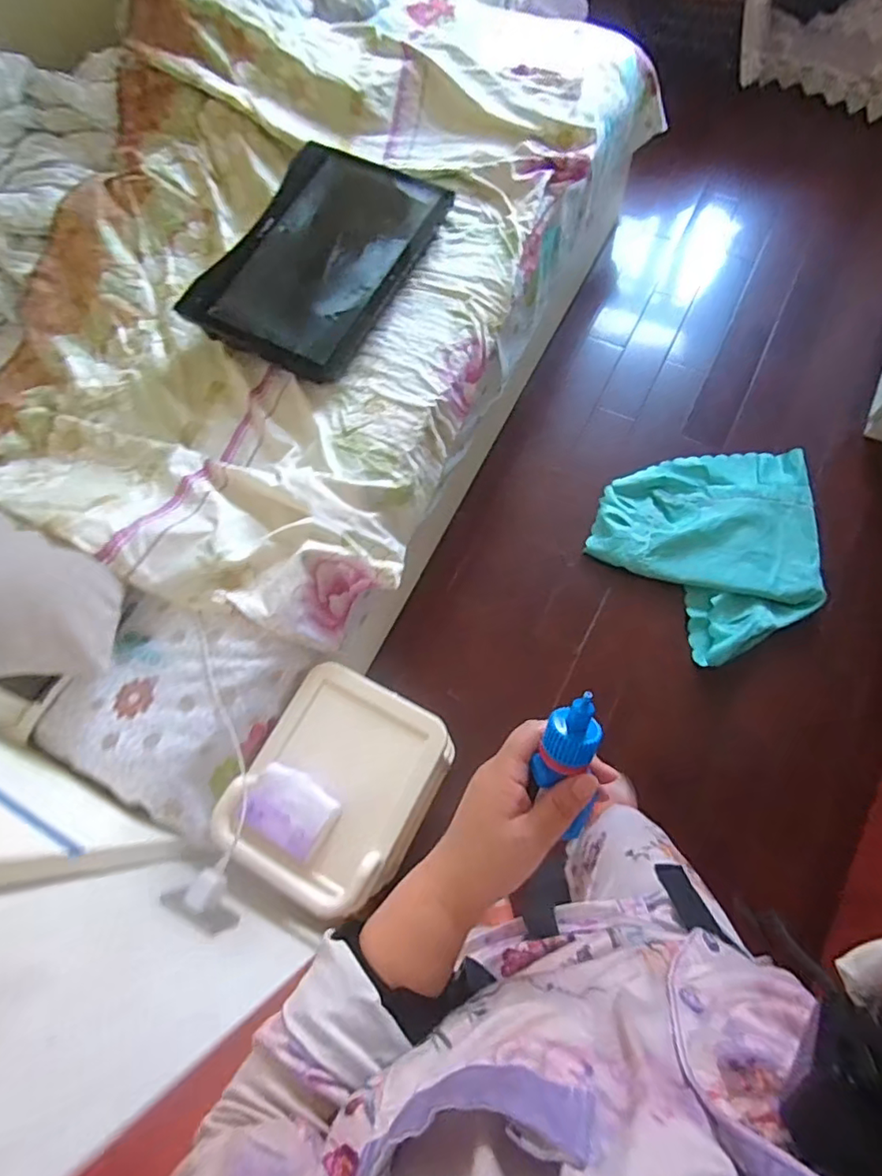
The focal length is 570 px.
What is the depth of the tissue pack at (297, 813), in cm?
88.3
